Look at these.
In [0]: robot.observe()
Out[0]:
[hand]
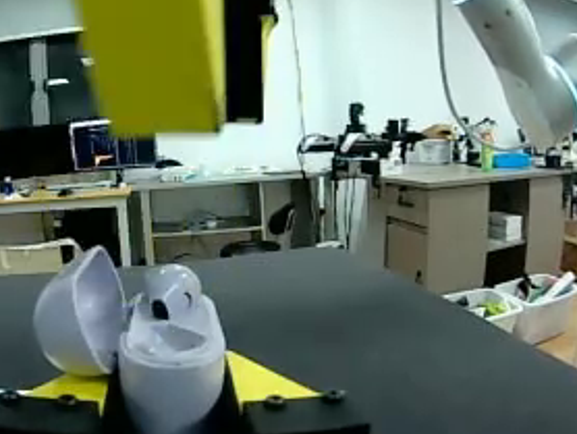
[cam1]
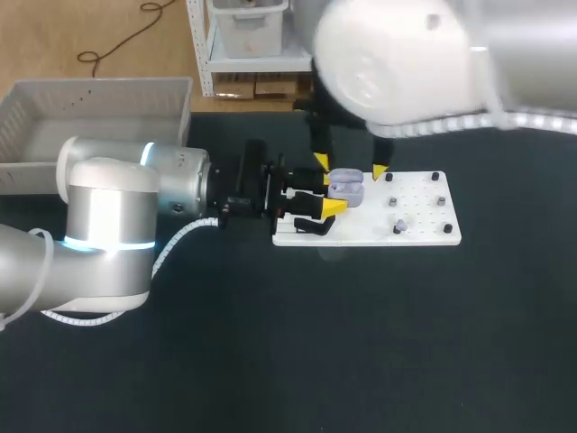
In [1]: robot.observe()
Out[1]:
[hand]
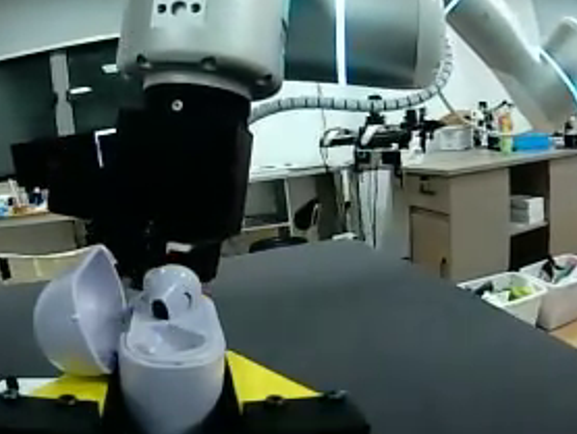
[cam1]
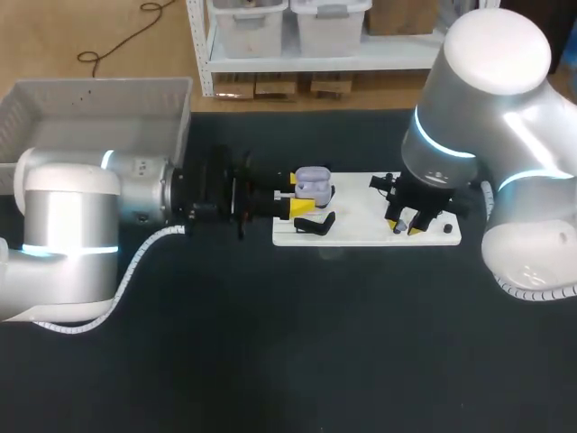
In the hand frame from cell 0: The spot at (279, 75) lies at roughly 3.00 metres from the camera.
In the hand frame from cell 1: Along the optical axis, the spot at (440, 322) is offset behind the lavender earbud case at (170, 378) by 0.31 metres.
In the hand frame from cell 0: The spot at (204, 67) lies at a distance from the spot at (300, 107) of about 3.09 metres.
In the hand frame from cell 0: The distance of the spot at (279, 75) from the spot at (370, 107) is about 0.69 metres.
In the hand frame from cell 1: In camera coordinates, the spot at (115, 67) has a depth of 2.82 metres.
